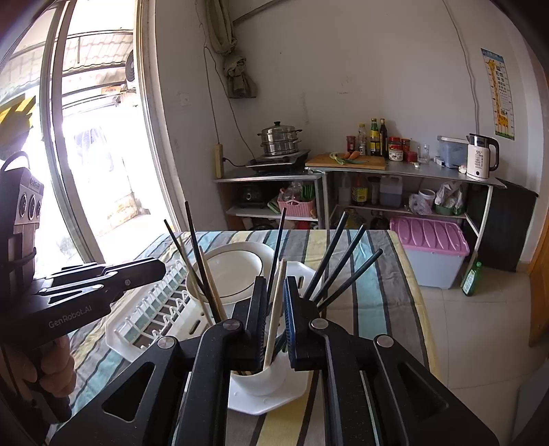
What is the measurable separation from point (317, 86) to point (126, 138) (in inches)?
101.59

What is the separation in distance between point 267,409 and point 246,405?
0.025 metres

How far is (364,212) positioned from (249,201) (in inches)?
33.29

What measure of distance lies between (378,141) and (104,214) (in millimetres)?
3806

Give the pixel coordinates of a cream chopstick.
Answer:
(275, 316)

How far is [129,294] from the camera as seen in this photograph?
0.411m

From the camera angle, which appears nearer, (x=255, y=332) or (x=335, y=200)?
(x=255, y=332)

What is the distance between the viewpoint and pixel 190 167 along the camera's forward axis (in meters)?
1.212

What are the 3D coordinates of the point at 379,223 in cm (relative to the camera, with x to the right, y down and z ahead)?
(76.7, -4.4, 138.5)

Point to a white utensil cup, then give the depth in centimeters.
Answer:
[257,379], 17.8 centimeters

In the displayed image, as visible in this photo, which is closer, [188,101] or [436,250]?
[436,250]

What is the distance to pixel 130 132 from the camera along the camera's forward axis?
2226 millimetres

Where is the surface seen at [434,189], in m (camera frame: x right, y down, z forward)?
(1.139, -0.288, 1.152)

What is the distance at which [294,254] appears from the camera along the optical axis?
18.37 inches

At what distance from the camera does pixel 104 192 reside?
7.435 ft

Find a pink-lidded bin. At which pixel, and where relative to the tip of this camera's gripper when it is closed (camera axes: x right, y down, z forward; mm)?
(431,256), offset (886, 110, 806)

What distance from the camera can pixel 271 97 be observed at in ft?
4.610

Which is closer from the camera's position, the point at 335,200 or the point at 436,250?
the point at 436,250

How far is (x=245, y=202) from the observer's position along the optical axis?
1509mm

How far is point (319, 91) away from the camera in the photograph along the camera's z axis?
1244 millimetres
